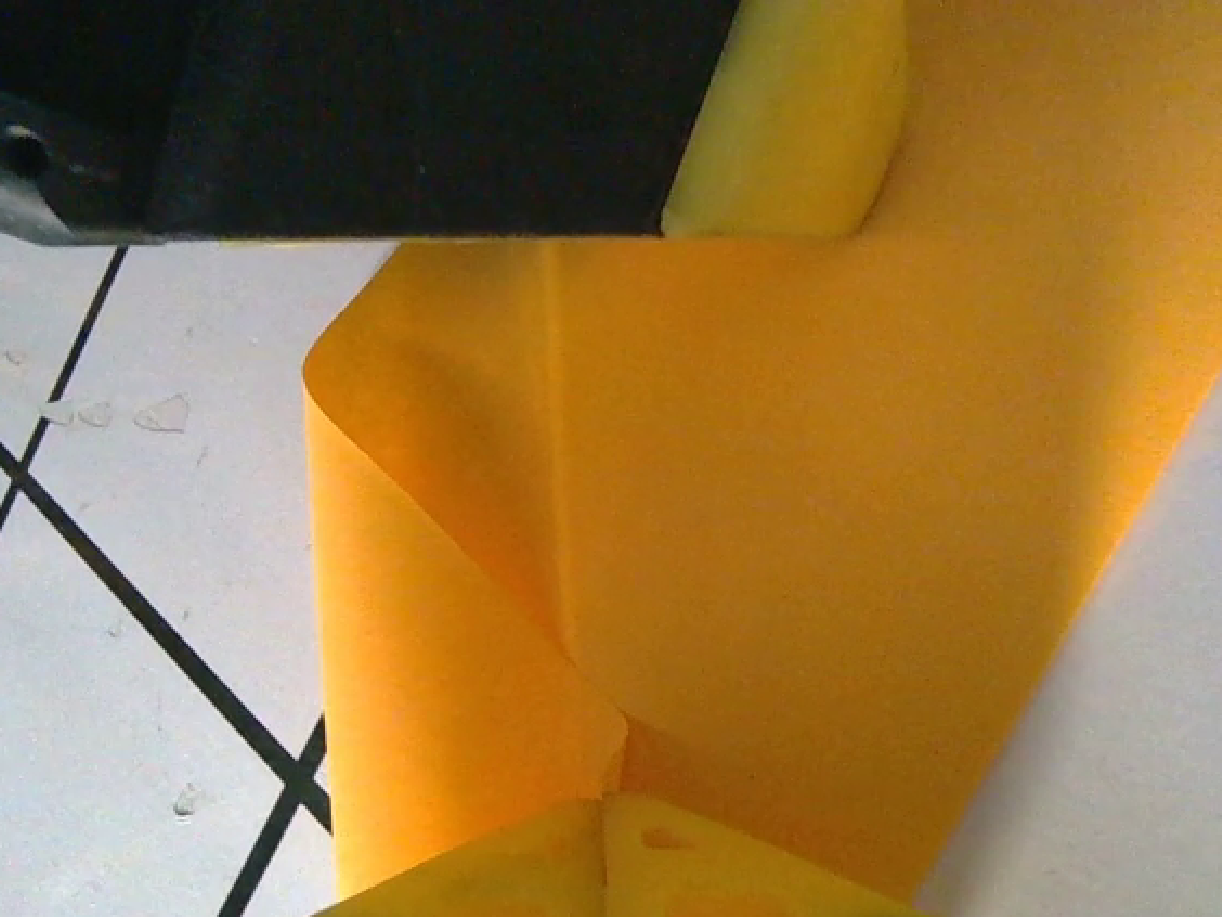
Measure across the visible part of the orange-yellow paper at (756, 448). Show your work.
Real span ~ 10.4 cm
Edge pixels: (310, 448), (1171, 448)
Apparent span = 1171 - 310 = 861 px
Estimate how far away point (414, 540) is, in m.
0.11
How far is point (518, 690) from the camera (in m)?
0.10
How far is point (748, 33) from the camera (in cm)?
6.1
